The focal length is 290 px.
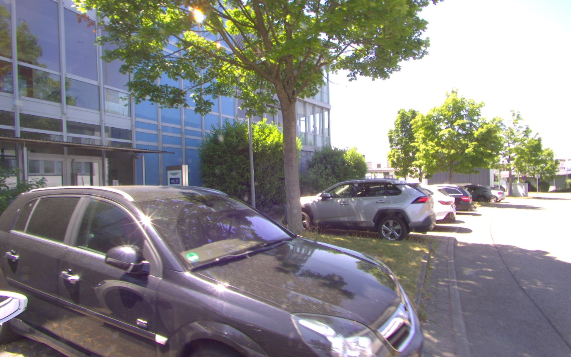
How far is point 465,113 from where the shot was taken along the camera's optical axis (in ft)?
72.3

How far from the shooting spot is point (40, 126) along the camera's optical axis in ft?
33.7

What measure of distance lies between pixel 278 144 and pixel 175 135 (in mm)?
4889

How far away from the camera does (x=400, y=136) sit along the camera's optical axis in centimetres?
2752

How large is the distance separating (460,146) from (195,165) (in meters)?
22.2

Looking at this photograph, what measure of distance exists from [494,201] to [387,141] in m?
10.4

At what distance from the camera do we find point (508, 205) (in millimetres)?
23210

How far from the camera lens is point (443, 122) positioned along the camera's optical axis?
22.2 metres

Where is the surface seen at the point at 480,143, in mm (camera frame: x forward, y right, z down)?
(21218, 14135, -2820)

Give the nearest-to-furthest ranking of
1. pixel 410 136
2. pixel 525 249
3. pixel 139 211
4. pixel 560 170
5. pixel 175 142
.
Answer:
pixel 139 211 < pixel 525 249 < pixel 175 142 < pixel 410 136 < pixel 560 170

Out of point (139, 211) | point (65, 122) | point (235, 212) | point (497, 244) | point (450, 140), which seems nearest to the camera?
point (139, 211)

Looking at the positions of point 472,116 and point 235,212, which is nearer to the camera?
point 235,212

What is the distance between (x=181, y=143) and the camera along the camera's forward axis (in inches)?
534

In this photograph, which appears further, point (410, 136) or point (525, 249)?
point (410, 136)

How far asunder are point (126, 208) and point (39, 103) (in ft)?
31.2

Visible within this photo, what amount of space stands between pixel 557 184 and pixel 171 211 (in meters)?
73.7

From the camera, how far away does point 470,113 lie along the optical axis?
21.1 meters

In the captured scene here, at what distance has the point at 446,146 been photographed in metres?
25.7

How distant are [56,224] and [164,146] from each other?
11.0 m

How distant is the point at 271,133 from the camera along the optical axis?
12599mm

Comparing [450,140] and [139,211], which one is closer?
[139,211]

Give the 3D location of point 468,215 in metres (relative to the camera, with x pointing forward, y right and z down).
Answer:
(15.02, 9.39, 1.57)

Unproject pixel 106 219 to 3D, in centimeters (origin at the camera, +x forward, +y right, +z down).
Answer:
(247, -152, 29)
